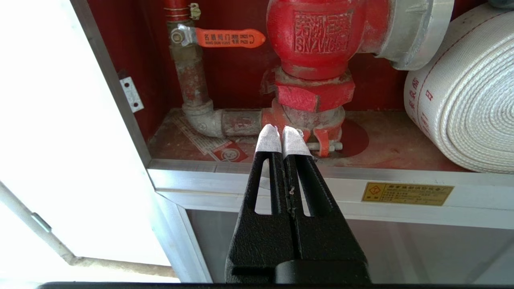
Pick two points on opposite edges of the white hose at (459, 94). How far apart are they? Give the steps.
Physical size ≈ 16.6 cm
Endpoints: (459, 17), (459, 164)
Apparent size = 164 - 17 = 147 px
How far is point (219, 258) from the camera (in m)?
0.463
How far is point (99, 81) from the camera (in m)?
0.246
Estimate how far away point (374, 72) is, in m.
0.380
